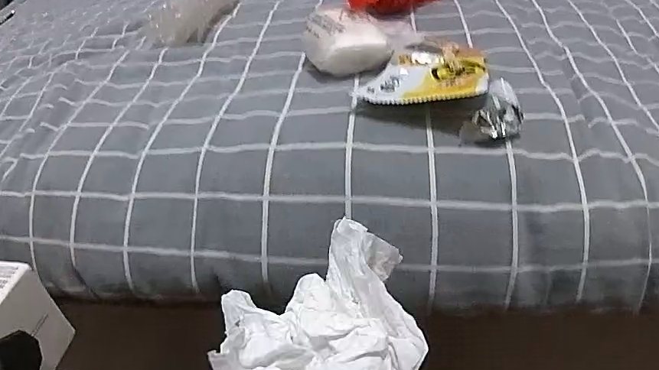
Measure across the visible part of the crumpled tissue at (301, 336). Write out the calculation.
True size ≈ 4.6 cm
Edges: (224, 318), (420, 366)
Size in the image = √((420 − 224)² + (366 − 318)²) = 202 px
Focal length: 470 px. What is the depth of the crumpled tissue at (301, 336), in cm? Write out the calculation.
Depth = focal length × true size ÷ size in the image = 470 × 4.6 ÷ 202 = 10.7 cm
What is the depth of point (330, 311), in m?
0.109
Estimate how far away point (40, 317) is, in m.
0.150
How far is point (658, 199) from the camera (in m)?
0.248
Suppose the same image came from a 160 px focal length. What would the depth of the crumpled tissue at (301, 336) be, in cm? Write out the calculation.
Depth = focal length × true size ÷ size in the image = 160 × 4.6 ÷ 202 = 3.6 cm
